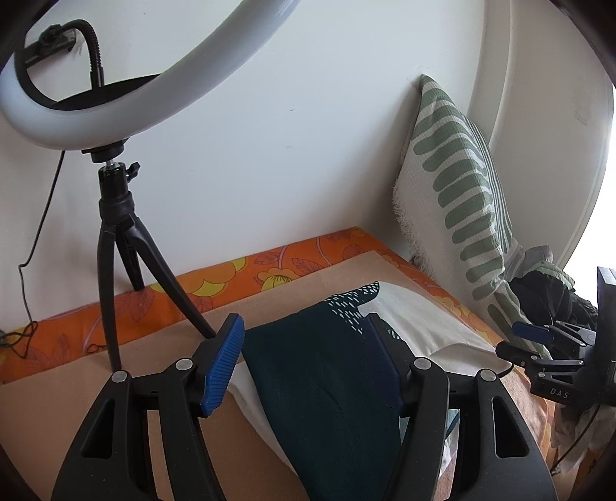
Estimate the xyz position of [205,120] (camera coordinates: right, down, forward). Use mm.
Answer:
(-113, -154, 222)

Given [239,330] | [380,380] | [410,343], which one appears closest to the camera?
[380,380]

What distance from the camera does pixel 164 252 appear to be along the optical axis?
284mm

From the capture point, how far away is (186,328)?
250mm

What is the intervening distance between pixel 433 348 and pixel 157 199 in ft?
1.232

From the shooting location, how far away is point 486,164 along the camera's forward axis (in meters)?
0.570

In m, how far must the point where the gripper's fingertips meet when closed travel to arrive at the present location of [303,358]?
0.091

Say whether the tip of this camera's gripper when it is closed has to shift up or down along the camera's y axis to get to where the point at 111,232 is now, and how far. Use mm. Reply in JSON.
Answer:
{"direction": "up", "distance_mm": 53}

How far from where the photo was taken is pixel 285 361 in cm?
19.7

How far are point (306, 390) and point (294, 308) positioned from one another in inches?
5.79

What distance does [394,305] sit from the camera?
0.881 ft

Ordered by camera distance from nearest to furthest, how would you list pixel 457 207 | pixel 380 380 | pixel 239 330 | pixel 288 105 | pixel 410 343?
pixel 380 380
pixel 239 330
pixel 410 343
pixel 288 105
pixel 457 207

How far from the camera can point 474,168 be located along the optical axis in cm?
38.9

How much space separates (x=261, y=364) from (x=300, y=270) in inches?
8.30

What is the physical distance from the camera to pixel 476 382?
5.9 cm

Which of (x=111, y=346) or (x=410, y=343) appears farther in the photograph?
(x=410, y=343)

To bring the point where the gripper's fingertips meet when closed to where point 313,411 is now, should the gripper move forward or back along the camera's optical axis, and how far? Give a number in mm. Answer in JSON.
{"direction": "forward", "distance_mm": 30}

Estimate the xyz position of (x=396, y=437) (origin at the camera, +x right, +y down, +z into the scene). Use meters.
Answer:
(0.075, 0.148, 0.140)

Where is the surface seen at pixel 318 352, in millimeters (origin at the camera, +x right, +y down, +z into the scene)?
(13, 90, 205)

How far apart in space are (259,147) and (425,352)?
330 millimetres

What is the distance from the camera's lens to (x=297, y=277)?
0.375m

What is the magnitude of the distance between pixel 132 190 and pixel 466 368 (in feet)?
1.483

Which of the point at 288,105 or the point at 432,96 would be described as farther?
the point at 432,96

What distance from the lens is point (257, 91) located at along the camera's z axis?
0.774ft

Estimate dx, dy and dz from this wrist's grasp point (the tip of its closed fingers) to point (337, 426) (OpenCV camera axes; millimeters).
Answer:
(26, 99, 19)

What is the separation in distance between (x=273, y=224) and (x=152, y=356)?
27.4 cm

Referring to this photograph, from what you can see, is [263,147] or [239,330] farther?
[263,147]
